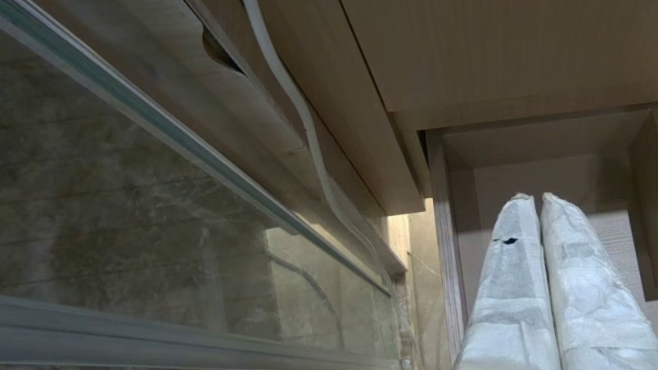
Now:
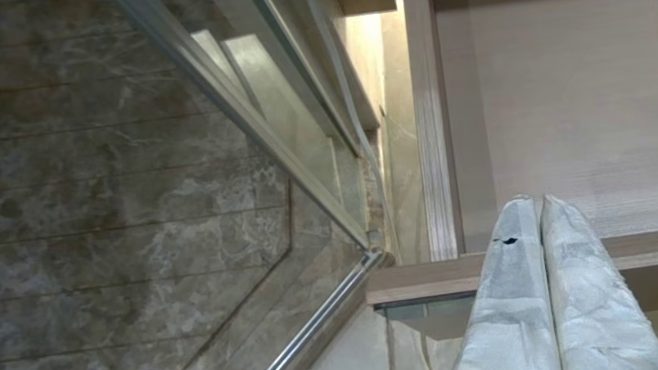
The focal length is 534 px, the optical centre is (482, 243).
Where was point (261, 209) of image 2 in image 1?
[318, 334]
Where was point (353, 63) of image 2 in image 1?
[395, 245]
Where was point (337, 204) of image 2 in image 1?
[385, 359]
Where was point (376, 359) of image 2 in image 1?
out of view
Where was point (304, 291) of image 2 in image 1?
out of view
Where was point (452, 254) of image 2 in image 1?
out of view
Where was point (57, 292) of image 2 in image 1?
out of view
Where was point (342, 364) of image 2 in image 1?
out of view
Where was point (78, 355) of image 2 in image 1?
out of view
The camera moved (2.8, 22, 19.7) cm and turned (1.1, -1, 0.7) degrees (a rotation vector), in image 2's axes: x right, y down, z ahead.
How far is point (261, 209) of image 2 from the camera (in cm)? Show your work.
Same point in image 1: (318, 334)
Lens distortion: small
With the camera's turn undone = (318, 334) rotated by (-1.1, 1, -0.7) degrees = (329, 346)
Disparity in y = 346 − 209 = 137 px
Pixels from centre = 346 − 243 = 103 px
Depth = (focal length × move down − pixels from centre × move ahead) ÷ disparity = (534 × 22 − 103 × 19.7) ÷ 137 = (11748 − 2029.1) ÷ 137 = 9718.9 ÷ 137 = 70.9 cm
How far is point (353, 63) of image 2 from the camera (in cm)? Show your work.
Same point in image 1: (395, 245)
Lens distortion: small
With the camera's turn undone = (395, 245) rotated by (-1.1, 1, -0.7) degrees = (405, 256)
Disparity in y = 256 − 63 = 193 px
Pixels from centre = 256 − 243 = 13 px
Depth = (focal length × move down − pixels from centre × move ahead) ÷ disparity = (534 × 22 − 13 × 19.7) ÷ 193 = (11748 − 256.1) ÷ 193 = 11491.9 ÷ 193 = 59.5 cm
